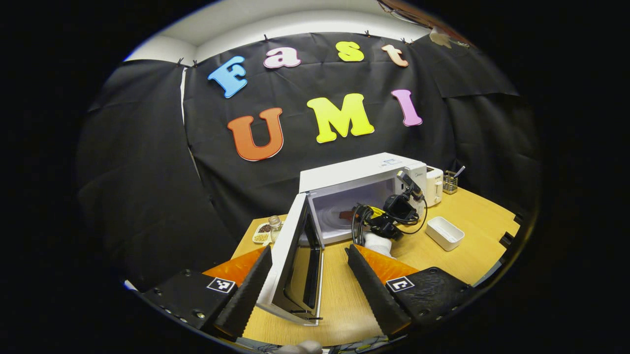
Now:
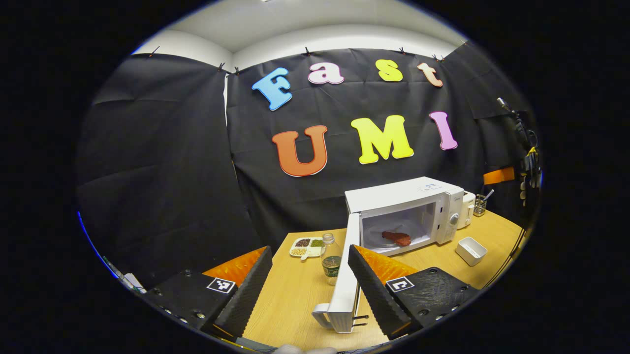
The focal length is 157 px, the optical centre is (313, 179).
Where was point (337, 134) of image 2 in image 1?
[293, 115]
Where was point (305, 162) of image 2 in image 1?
[261, 145]
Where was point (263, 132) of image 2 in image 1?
[219, 121]
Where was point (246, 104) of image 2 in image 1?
[202, 95]
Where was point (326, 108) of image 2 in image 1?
[281, 91]
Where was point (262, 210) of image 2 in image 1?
[224, 199]
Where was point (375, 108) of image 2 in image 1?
[333, 88]
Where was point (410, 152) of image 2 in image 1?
[370, 129]
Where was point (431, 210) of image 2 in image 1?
[391, 186]
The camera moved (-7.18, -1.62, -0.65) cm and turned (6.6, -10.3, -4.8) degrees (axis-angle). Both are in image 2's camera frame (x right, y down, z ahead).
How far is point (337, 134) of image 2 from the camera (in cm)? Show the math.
In image 1: (293, 115)
Lens distortion: too large to triangulate
Depth ≈ 81.7 cm
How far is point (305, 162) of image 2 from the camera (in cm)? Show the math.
In image 1: (261, 145)
Lens distortion: too large to triangulate
Depth ≈ 83.2 cm
